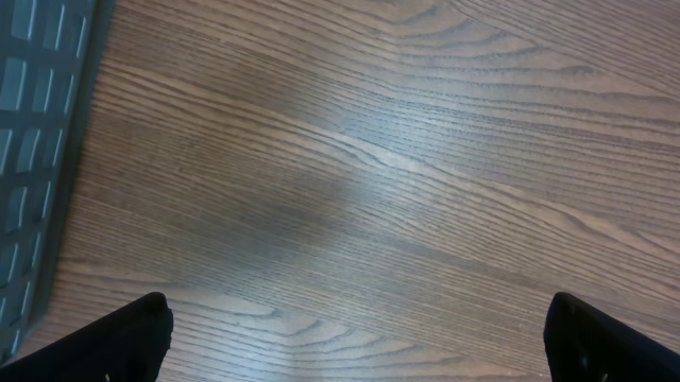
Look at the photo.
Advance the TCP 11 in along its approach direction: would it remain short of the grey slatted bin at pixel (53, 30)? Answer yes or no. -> no
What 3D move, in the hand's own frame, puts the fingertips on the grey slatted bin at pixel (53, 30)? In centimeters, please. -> In the end effector's own frame, reaching the grey slatted bin at pixel (53, 30) takes a move of 15.9 cm left, 7.0 cm up and 13.8 cm forward.
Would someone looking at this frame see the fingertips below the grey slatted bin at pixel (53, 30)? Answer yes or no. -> Yes.
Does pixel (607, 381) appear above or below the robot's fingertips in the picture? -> In the picture, pixel (607, 381) is below the robot's fingertips.
